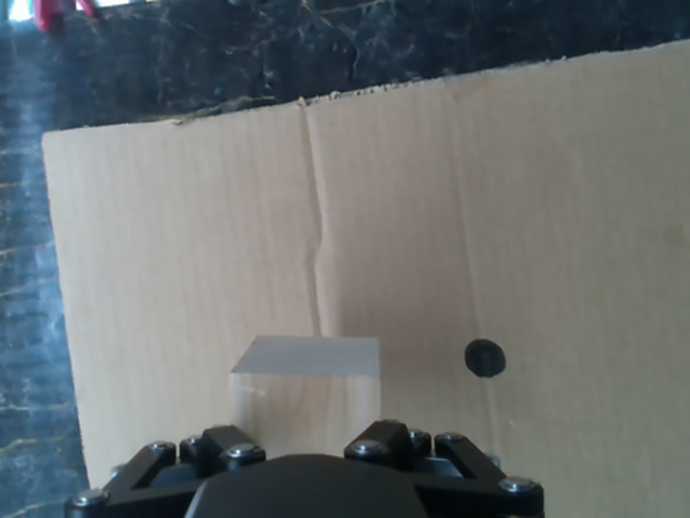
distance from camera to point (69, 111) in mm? 361mm
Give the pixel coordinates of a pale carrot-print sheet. pale carrot-print sheet not found
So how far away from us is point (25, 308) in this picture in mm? 364mm
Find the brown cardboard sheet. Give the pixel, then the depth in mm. (600, 202), 362mm
